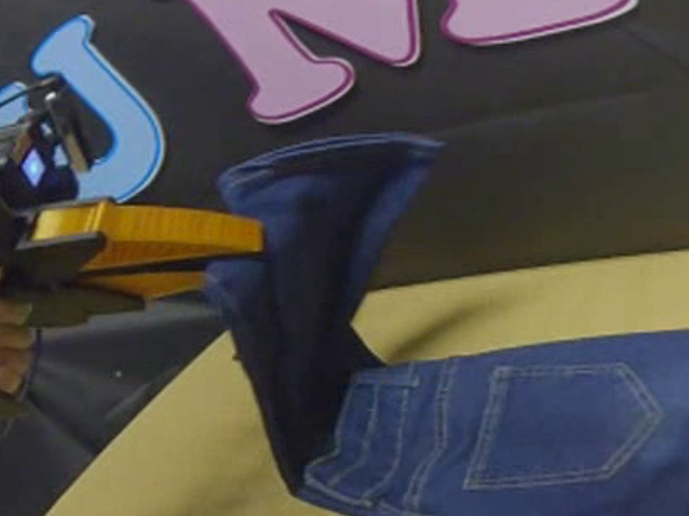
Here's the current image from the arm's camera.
Point (222,393) is farther from the camera than point (623,214) by 19.8 centimetres.
The camera depth at point (354,109) is 48.5 centimetres.
The photo places point (603,202) at a depth of 45.5 centimetres.
The estimated depth of point (171,406) from the camera is 70.0 centimetres.
Out of point (589,405) and point (617,117), the one further from the camera is point (617,117).
